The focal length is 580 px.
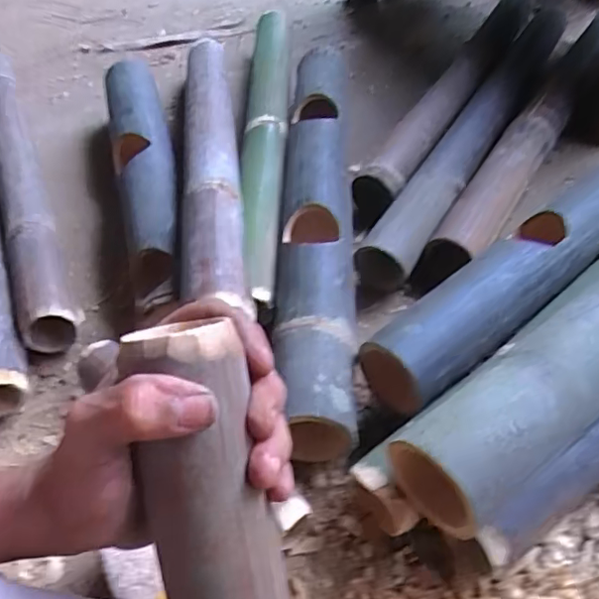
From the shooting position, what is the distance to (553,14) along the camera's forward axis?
0.86 metres

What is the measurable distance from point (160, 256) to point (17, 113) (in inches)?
19.75

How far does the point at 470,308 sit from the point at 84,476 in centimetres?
37.0

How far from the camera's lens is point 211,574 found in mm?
226

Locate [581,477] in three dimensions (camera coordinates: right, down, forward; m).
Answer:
(0.211, 0.133, 0.434)

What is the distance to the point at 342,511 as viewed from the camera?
479 millimetres

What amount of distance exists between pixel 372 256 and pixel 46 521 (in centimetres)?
42.5

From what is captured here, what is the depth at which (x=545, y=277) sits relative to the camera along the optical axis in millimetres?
539

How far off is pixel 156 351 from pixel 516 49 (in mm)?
753

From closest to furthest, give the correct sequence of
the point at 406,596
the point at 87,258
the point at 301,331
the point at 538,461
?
the point at 538,461 → the point at 406,596 → the point at 301,331 → the point at 87,258

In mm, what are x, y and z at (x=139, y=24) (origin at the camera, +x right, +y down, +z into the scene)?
(-317, -544, 1144)

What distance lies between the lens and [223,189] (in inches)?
22.84

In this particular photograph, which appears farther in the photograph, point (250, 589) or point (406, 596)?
point (406, 596)

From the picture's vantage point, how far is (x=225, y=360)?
22.7 centimetres

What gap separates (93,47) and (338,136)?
0.66 meters

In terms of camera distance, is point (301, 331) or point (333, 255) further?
point (333, 255)

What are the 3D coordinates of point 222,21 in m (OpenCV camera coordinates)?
(-0.142, -0.513, 1.067)

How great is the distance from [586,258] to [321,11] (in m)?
0.74

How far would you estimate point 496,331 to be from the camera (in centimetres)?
50.6

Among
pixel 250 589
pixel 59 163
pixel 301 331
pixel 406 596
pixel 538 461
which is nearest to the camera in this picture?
pixel 250 589

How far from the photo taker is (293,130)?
71.1 cm

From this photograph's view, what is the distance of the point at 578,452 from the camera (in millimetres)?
433

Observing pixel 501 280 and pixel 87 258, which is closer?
pixel 501 280
